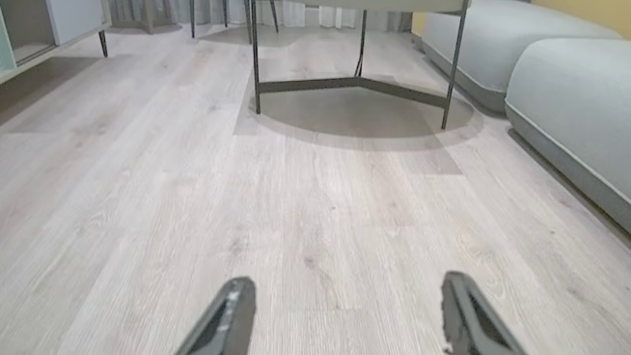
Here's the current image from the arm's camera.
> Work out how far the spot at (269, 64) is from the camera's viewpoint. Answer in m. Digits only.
2.67
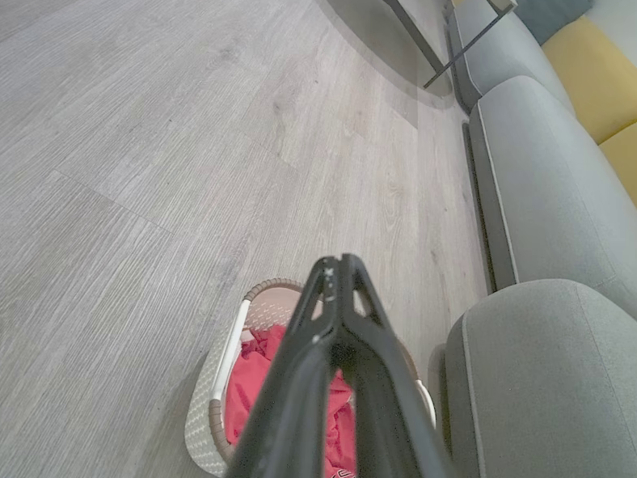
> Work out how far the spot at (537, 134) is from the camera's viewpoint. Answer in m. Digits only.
1.30
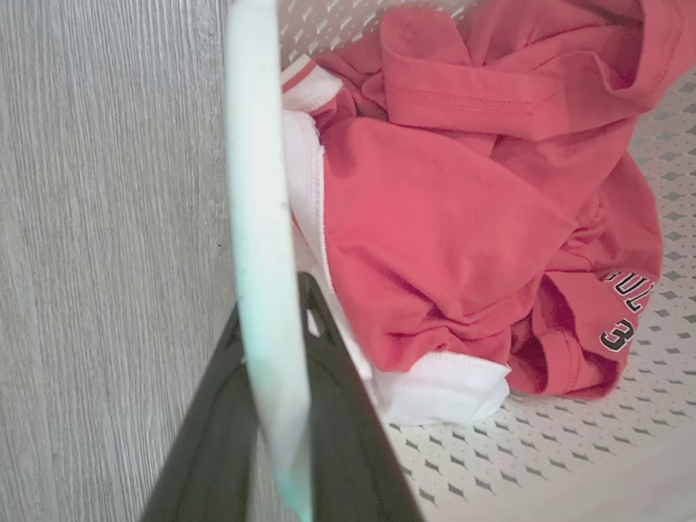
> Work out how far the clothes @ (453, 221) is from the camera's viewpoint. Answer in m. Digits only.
0.19
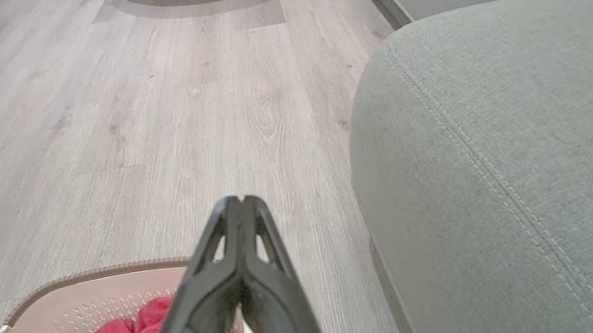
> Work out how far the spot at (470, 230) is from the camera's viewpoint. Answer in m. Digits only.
0.34
